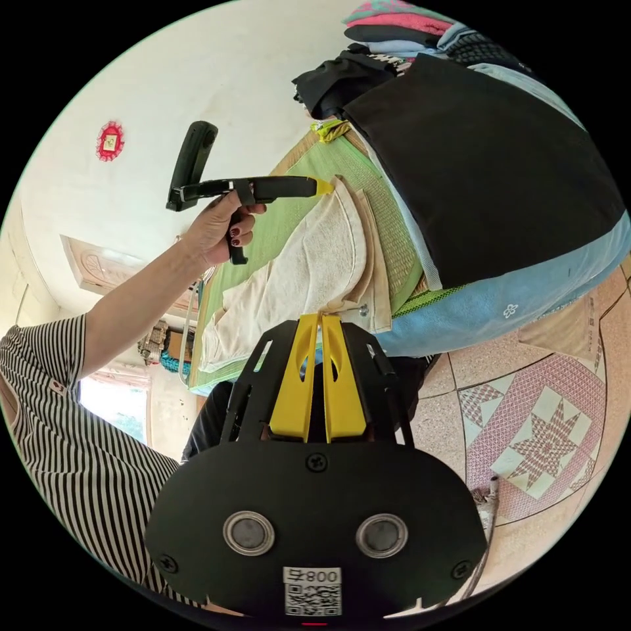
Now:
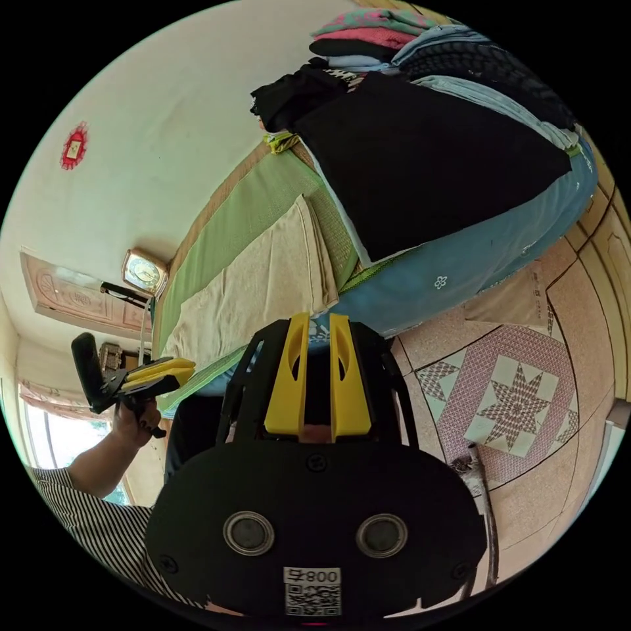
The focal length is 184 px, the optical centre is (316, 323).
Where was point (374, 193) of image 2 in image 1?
[449, 196]
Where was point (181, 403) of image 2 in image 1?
[216, 385]
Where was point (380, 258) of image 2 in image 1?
[454, 285]
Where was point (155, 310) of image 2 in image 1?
[203, 293]
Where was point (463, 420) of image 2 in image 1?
[494, 450]
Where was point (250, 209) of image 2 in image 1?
[300, 200]
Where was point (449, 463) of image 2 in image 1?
[469, 489]
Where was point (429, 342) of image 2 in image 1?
[478, 361]
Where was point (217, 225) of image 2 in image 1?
[266, 214]
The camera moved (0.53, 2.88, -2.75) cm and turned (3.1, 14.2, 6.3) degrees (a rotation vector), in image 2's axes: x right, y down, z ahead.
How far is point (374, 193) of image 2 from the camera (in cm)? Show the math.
Same point in image 1: (449, 196)
Lens distortion: too large to triangulate
Depth by eye ~ 14.8 cm
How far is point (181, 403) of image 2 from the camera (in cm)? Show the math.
Same point in image 1: (216, 385)
Lens distortion: too large to triangulate
Depth by eye ~ 42.3 cm
